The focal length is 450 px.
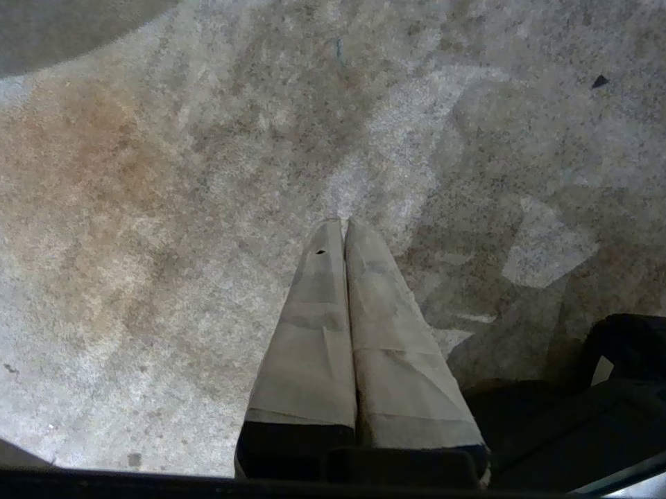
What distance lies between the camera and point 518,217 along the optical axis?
48.1 centimetres

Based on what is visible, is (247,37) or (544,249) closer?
(247,37)

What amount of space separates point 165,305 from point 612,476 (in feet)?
1.394

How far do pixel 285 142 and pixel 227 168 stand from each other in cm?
6.5

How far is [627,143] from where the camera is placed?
464 mm

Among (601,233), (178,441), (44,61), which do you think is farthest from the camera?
(178,441)

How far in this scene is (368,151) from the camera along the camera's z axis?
0.458 metres

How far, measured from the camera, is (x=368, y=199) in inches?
18.53

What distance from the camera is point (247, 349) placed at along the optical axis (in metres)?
0.511

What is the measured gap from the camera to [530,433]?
0.342m

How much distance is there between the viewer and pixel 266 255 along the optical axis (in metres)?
0.482

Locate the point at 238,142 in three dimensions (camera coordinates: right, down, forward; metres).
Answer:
(-0.098, -0.108, 0.450)

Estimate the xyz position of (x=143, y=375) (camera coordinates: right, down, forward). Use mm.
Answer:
(-228, 153, 516)

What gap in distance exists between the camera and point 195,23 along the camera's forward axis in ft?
1.377

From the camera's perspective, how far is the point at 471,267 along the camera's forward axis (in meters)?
0.495

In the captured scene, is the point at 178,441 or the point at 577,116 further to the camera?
the point at 178,441

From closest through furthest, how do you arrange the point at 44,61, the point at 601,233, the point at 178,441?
1. the point at 44,61
2. the point at 601,233
3. the point at 178,441

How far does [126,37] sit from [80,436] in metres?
0.475

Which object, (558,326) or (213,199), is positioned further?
(558,326)

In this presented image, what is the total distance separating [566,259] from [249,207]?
1.124 feet

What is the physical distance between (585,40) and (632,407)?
0.329 m

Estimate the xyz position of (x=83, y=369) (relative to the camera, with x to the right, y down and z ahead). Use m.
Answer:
(-0.302, 0.146, 0.512)

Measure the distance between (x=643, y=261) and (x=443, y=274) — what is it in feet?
0.691
